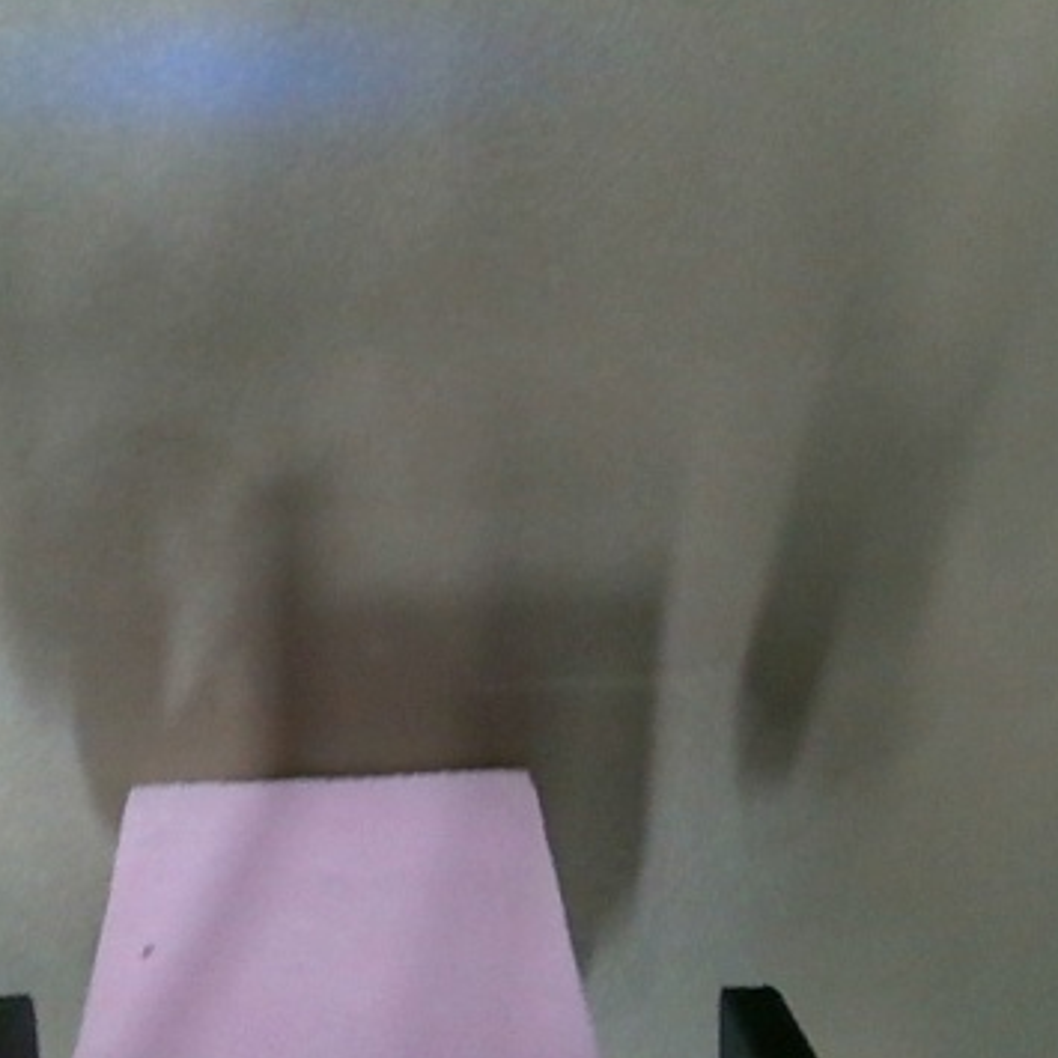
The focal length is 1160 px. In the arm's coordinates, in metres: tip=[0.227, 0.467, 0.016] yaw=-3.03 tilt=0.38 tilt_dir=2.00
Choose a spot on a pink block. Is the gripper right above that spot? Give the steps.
Pink block: at (335, 1014)
Spot straight below the gripper: (375, 915)
Gap right in the image ~ -0.006 m
Gap up in the image ~ 0.027 m (measured in the arm's xy plane; from this camera angle, the point appears below the landing spot)
Image right, in the arm's axes = (cos(yaw), sin(yaw)) = (cos(-3.03), sin(-3.03)) = (-0.994, -0.111)
Image up, in the arm's axes = (-sin(yaw), cos(yaw)) = (0.111, -0.994)
Move = gap right * image right + gap up * image up = -0.006 * (-0.994, -0.111) + 0.027 * (0.111, -0.994) = (0.009, -0.026) m
New position = tip + move = (0.227, 0.467) + (0.009, -0.026) = (0.236, 0.441) m
Distance to move = sqrt(0.009**2 + (-0.026)**2) = 0.028 m
Lined up (within 0.02 m)? 0.028 >= 0.02, so no
